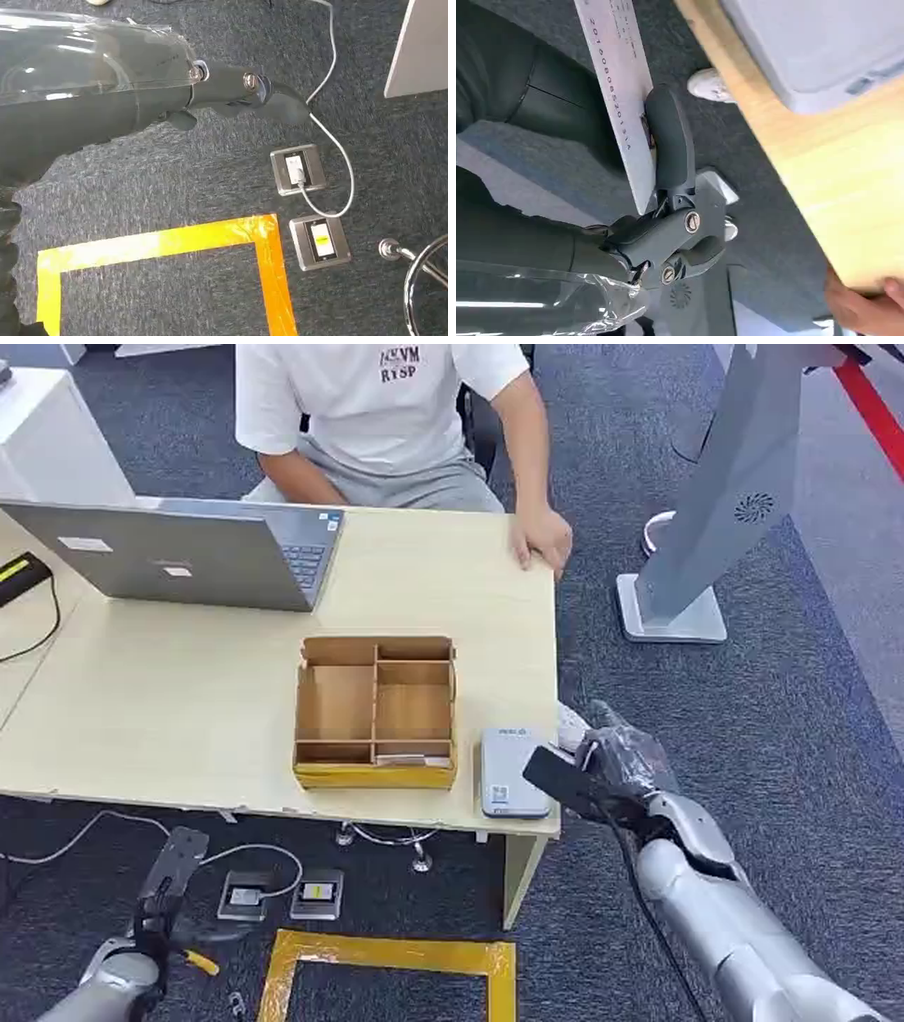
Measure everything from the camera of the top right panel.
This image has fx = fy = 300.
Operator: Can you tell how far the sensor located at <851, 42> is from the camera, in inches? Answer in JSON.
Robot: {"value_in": 4.7}
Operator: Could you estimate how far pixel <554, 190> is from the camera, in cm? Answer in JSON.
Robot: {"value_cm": 145.1}
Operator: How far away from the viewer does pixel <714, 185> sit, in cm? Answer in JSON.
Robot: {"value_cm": 141.2}
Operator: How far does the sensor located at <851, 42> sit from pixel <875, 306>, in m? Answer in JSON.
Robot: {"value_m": 0.404}
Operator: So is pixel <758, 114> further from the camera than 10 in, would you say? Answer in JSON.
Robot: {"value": false}
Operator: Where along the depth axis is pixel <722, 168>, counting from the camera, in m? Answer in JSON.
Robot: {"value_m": 1.368}
